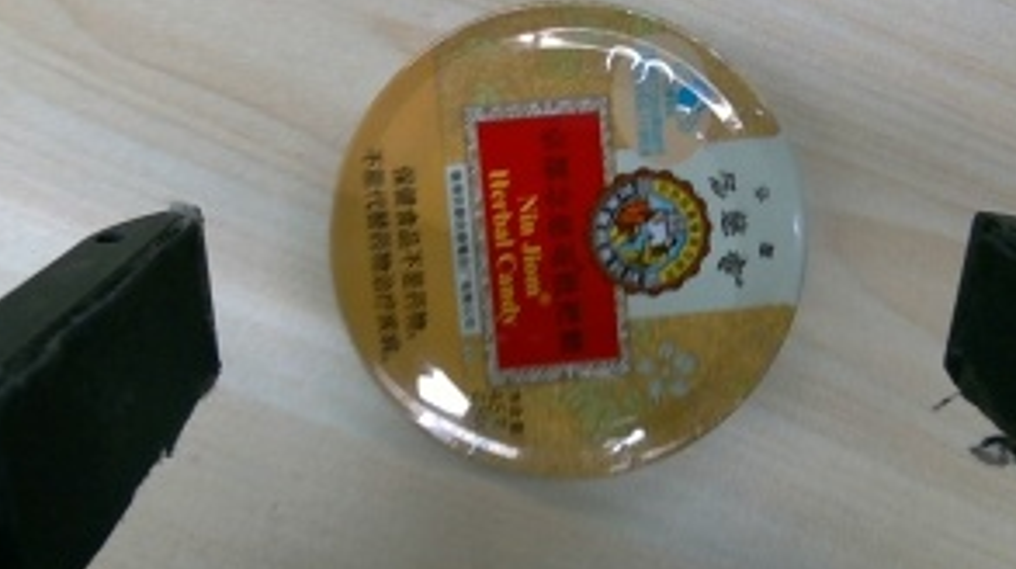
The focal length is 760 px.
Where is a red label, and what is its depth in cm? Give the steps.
Location: (542, 150)
Edges: (537, 115), (558, 367)
Apparent size = √((558 − 537)² + (367 − 115)²) = 253 px
Real size ≈ 3.7 cm
Depth = focal length × real size / apparent size = 760 × 3.7 / 253 = 11.1 cm
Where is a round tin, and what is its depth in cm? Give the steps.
Location: (566, 234)
Edges: (334, 239), (802, 239)
Apparent size = 802 − 334 = 468 px
Real size ≈ 6.8 cm
Depth = focal length × real size / apparent size = 760 × 6.8 / 468 = 11.0 cm
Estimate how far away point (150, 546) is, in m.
0.134
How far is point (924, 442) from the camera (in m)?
0.138
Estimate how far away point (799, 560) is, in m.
0.138
